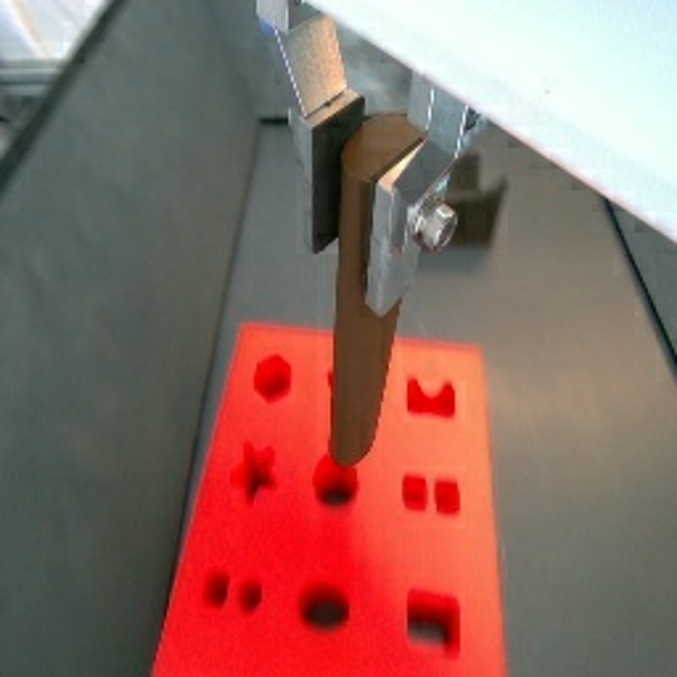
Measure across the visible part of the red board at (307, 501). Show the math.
True size ≈ 22.6 cm
Edges: (199, 501), (490, 501)
Size in pixels = 490 − 199 = 291 px
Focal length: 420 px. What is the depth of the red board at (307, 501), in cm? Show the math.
Depth = focal length × true size ÷ size in pixels = 420 × 22.6 ÷ 291 = 32.6 cm
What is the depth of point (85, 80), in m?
0.431
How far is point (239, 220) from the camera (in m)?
0.555
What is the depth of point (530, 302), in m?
0.476
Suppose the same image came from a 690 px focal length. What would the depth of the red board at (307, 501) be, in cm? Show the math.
Depth = focal length × true size ÷ size in pixels = 690 × 22.6 ÷ 291 = 53.6 cm
